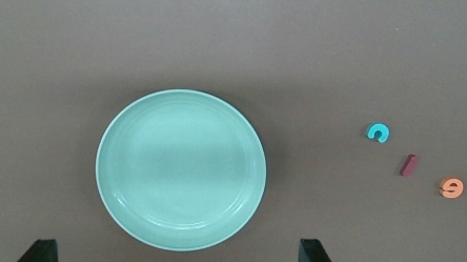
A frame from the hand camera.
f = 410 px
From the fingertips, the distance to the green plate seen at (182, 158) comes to 13 inches.
